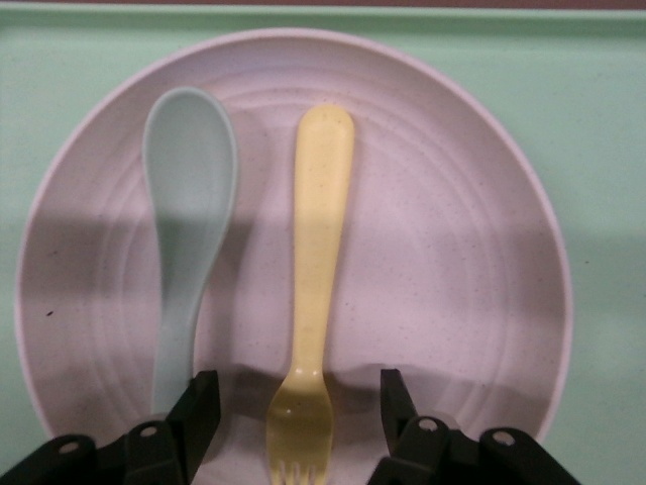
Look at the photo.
Looking at the wrist feed, should the fingers be moved up or down to point at the tray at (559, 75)? Use a full sentence. -> To line up on the tray, the camera view shows the gripper should go up.
If you want to line up with the plate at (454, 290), is it a left or a right move? Use a full sentence. -> Relative to the end effector, the plate falls on the right.
How do I reposition the tool tip sideways and up or down so it's aimed at the spoon at (189, 140)? Use a full sentence. -> The alignment correction needed for the spoon at (189, 140) in the gripper's frame is 39 mm to the left and 99 mm up.
For alignment with the tray, would you move the gripper left or right? Use a full sentence. -> With respect to the fingers, the tray is located on the right.
In the wrist camera, up or down from the end effector centerline, how far is the fork? Use a full sentence. -> Looking through the wrist camera, the vertical separation between the gripper's forward line and the fork is 3 mm down.
